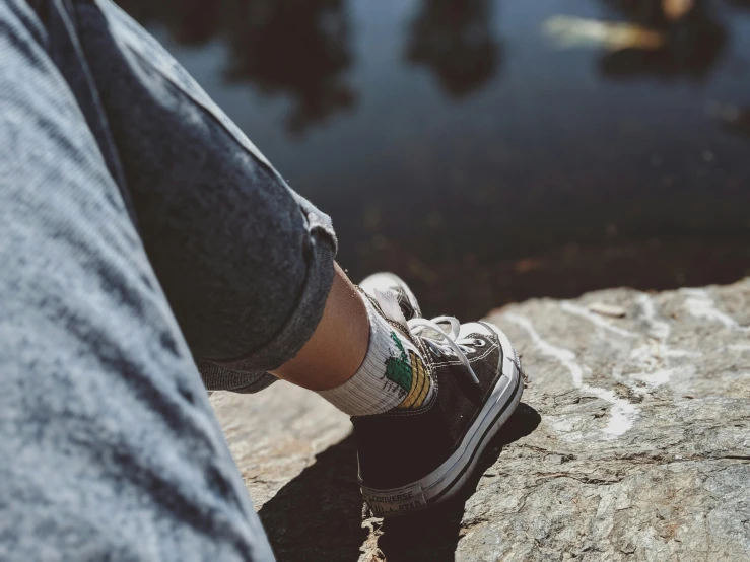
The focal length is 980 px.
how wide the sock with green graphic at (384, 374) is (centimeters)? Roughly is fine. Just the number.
9

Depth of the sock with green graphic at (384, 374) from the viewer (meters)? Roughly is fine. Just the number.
0.90

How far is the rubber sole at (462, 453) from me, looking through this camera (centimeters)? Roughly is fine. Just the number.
97

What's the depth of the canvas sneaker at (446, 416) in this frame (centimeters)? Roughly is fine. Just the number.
97

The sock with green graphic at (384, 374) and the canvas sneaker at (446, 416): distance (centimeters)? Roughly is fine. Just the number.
10

